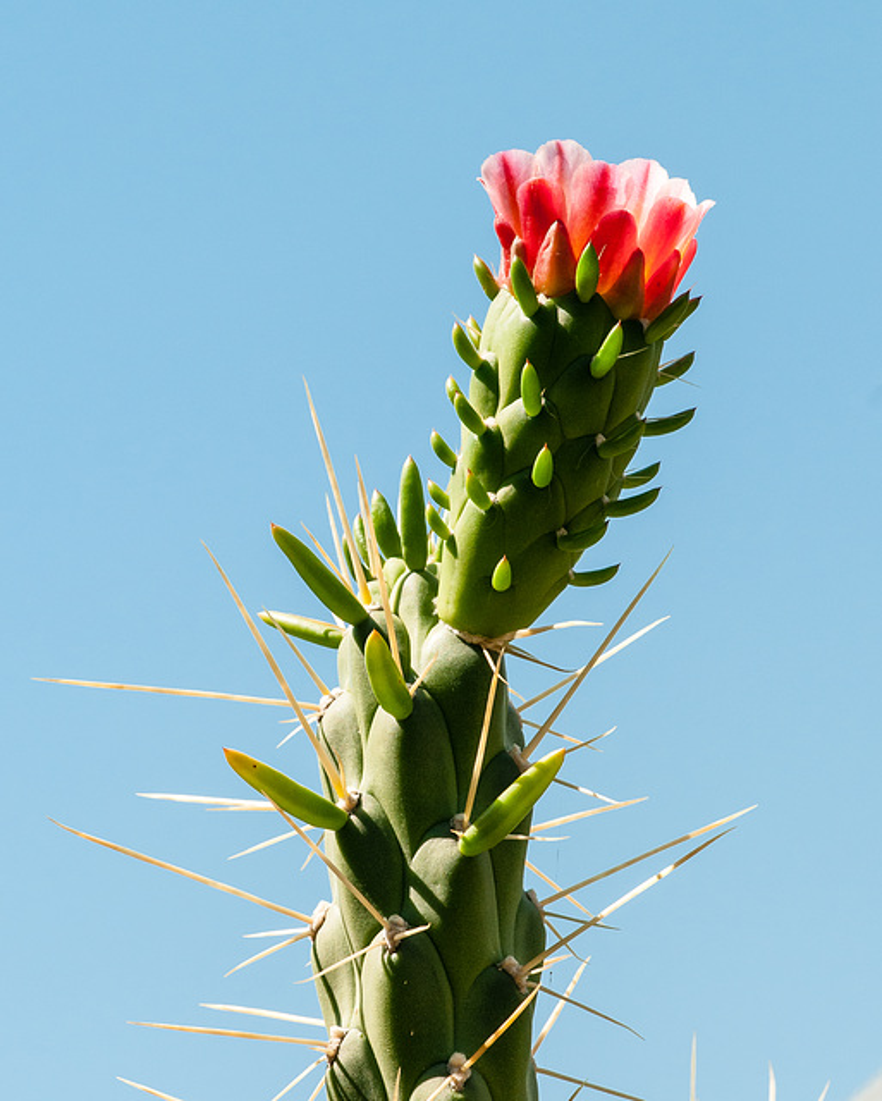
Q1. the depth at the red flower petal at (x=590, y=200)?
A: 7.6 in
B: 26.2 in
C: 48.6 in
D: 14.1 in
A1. D

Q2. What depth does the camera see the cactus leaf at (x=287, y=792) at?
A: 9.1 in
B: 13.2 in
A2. B

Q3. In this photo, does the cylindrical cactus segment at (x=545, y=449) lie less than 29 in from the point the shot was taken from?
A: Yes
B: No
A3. A

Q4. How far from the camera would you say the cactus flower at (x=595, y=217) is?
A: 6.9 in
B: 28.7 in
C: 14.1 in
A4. C

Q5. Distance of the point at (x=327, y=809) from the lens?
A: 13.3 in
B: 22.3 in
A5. A

